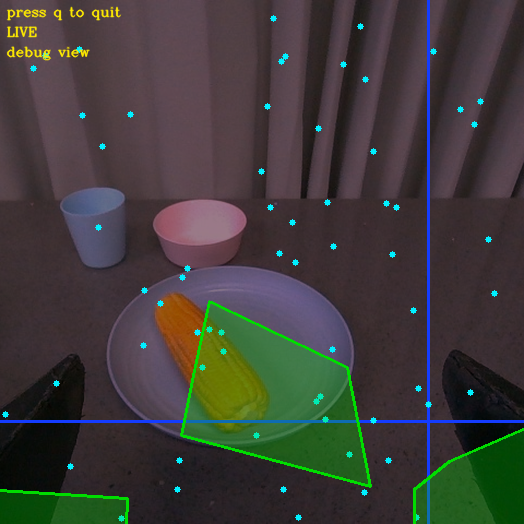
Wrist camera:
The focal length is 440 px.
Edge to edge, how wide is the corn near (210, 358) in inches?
1.9 inches.

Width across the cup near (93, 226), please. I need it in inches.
2.7 inches.

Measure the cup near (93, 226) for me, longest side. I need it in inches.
4.1 inches.

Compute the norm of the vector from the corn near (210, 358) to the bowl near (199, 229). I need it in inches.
11.3 inches.

